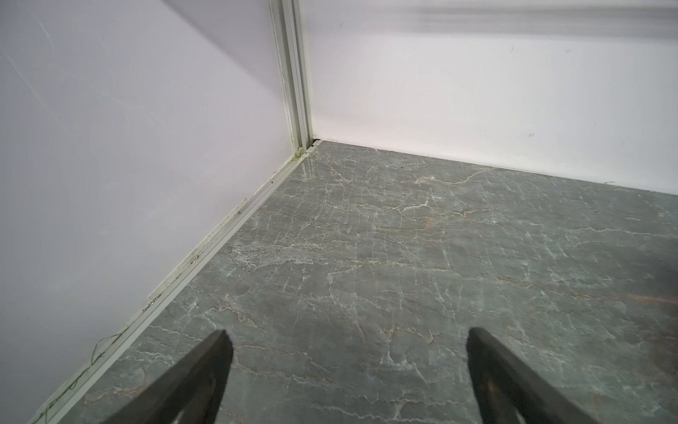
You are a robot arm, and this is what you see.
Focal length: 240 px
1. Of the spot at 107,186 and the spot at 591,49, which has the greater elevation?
The spot at 591,49
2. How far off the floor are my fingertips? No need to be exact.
11 centimeters
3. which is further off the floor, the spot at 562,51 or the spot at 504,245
The spot at 562,51
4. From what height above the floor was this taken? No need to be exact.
21 centimeters
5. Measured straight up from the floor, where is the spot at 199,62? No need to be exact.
16 centimeters
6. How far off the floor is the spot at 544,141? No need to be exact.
4 centimeters
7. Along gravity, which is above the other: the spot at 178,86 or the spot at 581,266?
The spot at 178,86
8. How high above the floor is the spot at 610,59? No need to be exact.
14 centimeters
